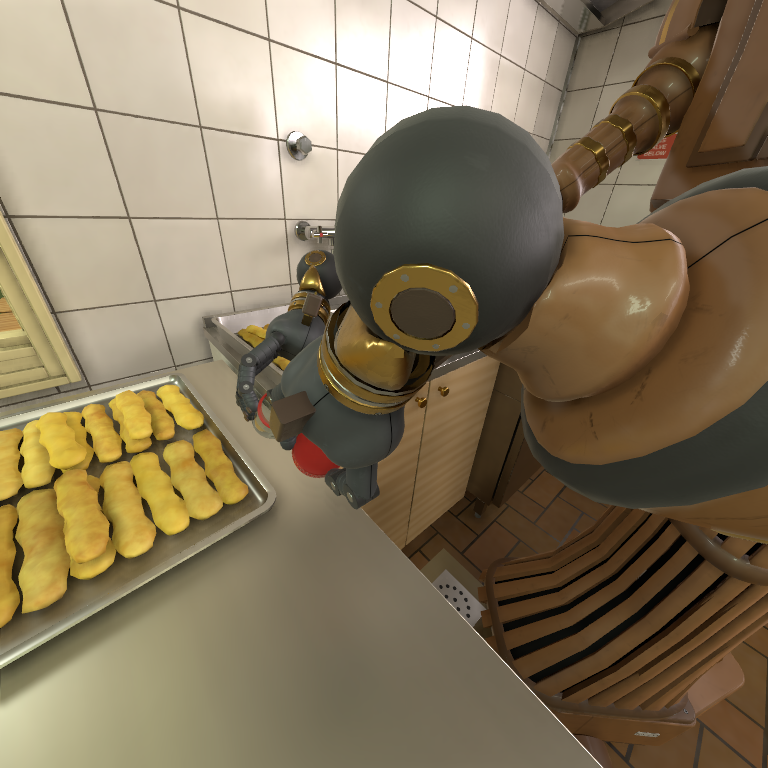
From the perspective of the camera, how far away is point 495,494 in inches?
50.66

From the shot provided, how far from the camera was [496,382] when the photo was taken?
1.121m

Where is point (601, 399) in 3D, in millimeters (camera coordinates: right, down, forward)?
(75, 5, 109)

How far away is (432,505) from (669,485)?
1.197m

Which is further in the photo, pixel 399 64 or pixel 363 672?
pixel 399 64

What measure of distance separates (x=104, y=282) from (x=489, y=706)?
1.069m

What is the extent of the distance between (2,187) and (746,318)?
3.492 feet

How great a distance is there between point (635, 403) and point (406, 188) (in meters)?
0.091

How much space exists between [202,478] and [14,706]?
0.247m

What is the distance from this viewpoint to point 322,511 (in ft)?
1.499

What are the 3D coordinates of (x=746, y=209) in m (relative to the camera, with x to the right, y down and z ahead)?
(0.102, -0.049, 0.090)

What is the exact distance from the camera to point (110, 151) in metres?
0.696

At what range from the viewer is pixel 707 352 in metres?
0.082

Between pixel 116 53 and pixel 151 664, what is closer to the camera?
pixel 151 664

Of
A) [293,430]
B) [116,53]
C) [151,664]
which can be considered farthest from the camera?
[116,53]

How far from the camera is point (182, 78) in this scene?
722 millimetres

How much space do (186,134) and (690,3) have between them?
3.111 feet

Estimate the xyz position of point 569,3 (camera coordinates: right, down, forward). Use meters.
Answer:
(0.757, -1.554, 1.295)

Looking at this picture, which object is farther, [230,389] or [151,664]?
[230,389]

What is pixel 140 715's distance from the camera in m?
0.272

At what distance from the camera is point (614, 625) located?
2.155 ft

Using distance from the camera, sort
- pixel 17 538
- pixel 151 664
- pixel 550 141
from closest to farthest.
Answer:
pixel 151 664, pixel 17 538, pixel 550 141

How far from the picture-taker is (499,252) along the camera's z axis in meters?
0.080
